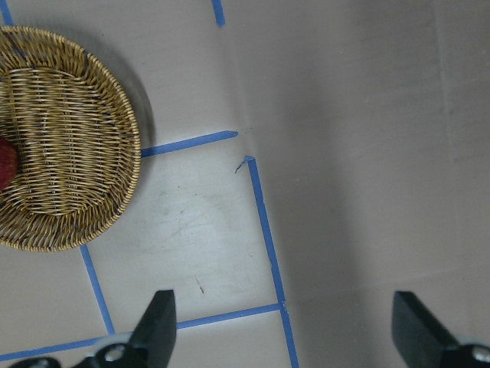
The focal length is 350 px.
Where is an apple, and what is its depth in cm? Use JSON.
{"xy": [9, 161], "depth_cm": 38.5}
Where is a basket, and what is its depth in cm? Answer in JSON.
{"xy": [69, 120], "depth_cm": 40.6}
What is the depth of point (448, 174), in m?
0.43
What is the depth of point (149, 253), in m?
0.45
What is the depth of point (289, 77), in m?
0.41
